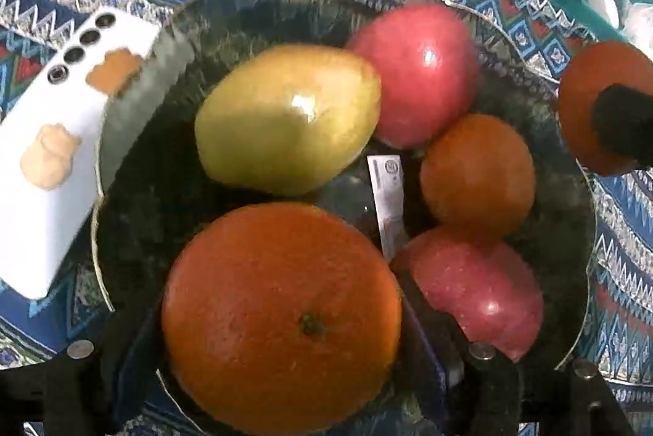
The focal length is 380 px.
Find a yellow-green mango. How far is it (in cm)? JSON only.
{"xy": [287, 117], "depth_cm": 13.6}
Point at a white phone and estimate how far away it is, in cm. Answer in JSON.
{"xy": [35, 184], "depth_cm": 15.6}
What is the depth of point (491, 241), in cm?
13.9
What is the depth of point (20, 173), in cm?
15.5
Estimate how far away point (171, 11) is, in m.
0.211
